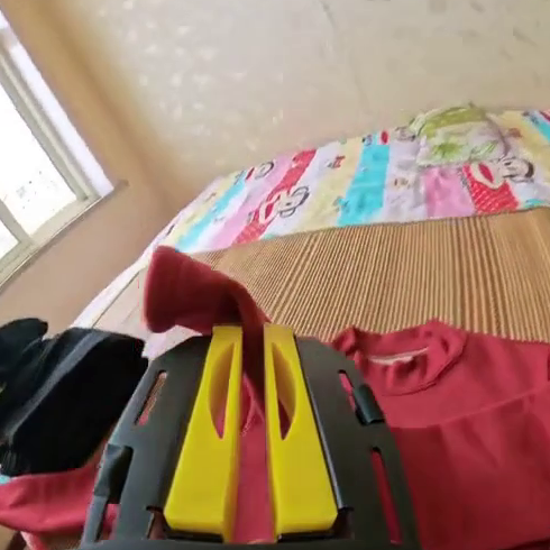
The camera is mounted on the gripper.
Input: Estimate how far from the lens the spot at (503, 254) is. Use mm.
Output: 449 millimeters.
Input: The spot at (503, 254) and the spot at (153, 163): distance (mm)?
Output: 1738 millimeters.
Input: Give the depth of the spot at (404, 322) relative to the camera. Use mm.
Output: 428 millimeters.
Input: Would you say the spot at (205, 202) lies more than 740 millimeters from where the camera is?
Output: Yep.
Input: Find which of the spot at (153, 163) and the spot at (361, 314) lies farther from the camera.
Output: The spot at (153, 163).
